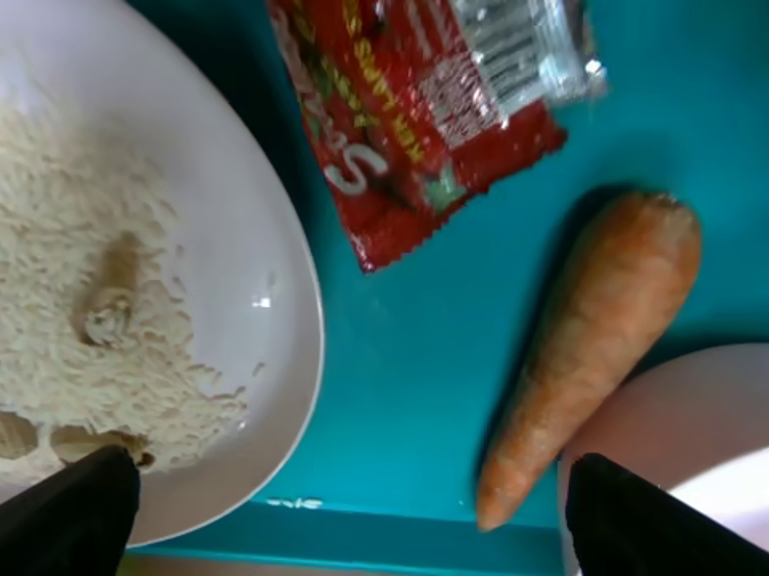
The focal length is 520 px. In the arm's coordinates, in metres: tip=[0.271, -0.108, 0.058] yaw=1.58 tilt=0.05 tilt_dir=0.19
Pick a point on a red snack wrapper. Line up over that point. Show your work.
Red snack wrapper: pixel (434, 111)
Going straight down, the gripper lands at: (350, 301)
Error right in the picture ≈ 0.019 m
Error up in the picture ≈ 0.055 m
Picture right, in the arm's axes = (cos(yaw), sin(yaw)) = (cos(1.58), sin(1.58)) = (-0.009, 1.000)
Picture up, in the arm's axes = (-sin(yaw), cos(yaw)) = (-1.000, -0.009)
Move = error right · picture right + error up · picture up = 0.019 · (-0.009, 1.000) + 0.055 · (-1.000, -0.009) = (-0.055, 0.019) m
Target = tip + move = (0.271, -0.108) + (-0.055, 0.019) = (0.216, -0.089) m
Distance to move = √((-0.055)² + 0.019²) = 0.058 m
Already lined up (within 0.02 m)? 0.058 ≥ 0.02, so no
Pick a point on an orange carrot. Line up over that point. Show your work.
Orange carrot: pixel (601, 352)
Going straight down, the gripper lands at: (350, 301)
Error right in the picture ≈ 0.062 m
Error up in the picture ≈ 0.000 m
Picture right, in the arm's axes = (cos(yaw), sin(yaw)) = (cos(1.58), sin(1.58)) = (-0.009, 1.000)
Picture up, in the arm's axes = (-sin(yaw), cos(yaw)) = (-1.000, -0.009)
Move = error right · picture right + error up · picture up = 0.062 · (-0.009, 1.000) + 0.000 · (-1.000, -0.009) = (-0.001, 0.062) m
Target = tip + move = (0.271, -0.108) + (-0.001, 0.062) = (0.270, -0.046) m
Distance to move = √((-0.001)² + 0.062²) = 0.062 m
Already lined up (within 0.02 m)? 0.062 ≥ 0.02, so no
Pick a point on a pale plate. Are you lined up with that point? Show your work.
Pale plate: pixel (226, 240)
Going straight down, the gripper lands at: (350, 301)
Error right in the picture ≈ -0.032 m
Error up in the picture ≈ 0.021 m
Picture right, in the arm's axes = (cos(yaw), sin(yaw)) = (cos(1.58), sin(1.58)) = (-0.009, 1.000)
Picture up, in the arm's axes = (-sin(yaw), cos(yaw)) = (-1.000, -0.009)
Move = error right · picture right + error up · picture up = -0.032 · (-0.009, 1.000) + 0.021 · (-1.000, -0.009) = (-0.021, -0.032) m
Target = tip + move = (0.271, -0.108) + (-0.021, -0.032) = (0.250, -0.140) m
Distance to move = √((-0.021)² + (-0.032)²) = 0.038 m
Lined up (within 0.02 m)? 0.038 ≥ 0.02, so no
